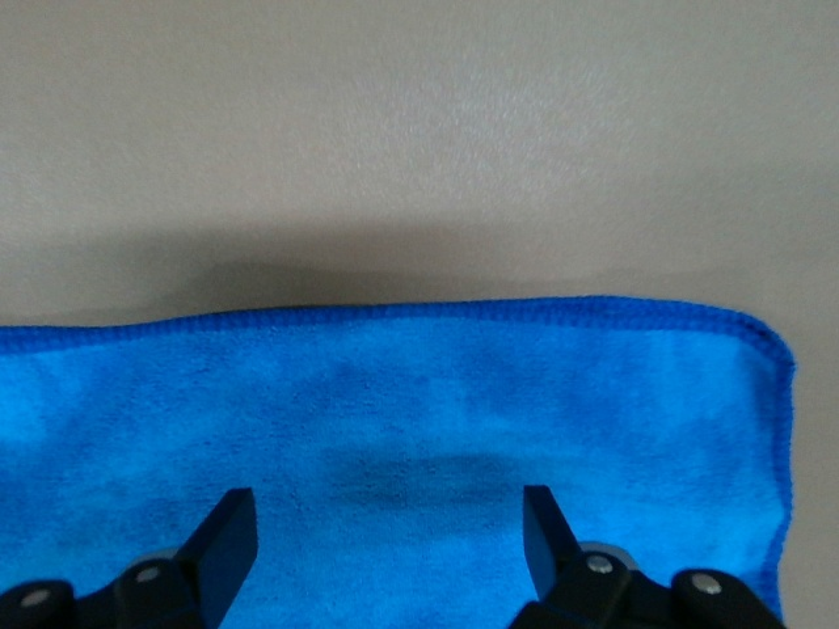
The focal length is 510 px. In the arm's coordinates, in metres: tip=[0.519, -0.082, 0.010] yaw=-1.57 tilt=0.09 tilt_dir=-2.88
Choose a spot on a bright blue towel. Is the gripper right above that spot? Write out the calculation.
Bright blue towel: at (386, 431)
Going straight down, the gripper lands at: (390, 485)
Gap right in the image ≈ -0.001 m
Gap up in the image ≈ 0.020 m
Image right, in the arm's axes = (cos(yaw), sin(yaw)) = (cos(-1.57), sin(-1.57)) = (0.001, -1.000)
Image up, in the arm's axes = (-sin(yaw), cos(yaw)) = (1.000, 0.001)
Move = gap right × image right + gap up × image up = -0.001 × (0.001, -1.000) + 0.020 × (1.000, 0.001) = (0.020, 0.001) m
Goal = tip + move = (0.519, -0.082) + (0.020, 0.001) = (0.539, -0.081) m
Distance to move = √(0.020² + 0.001²) = 0.02002 m
Lined up (within 0.02 m)? 0.02002 ≥ 0.02, so no
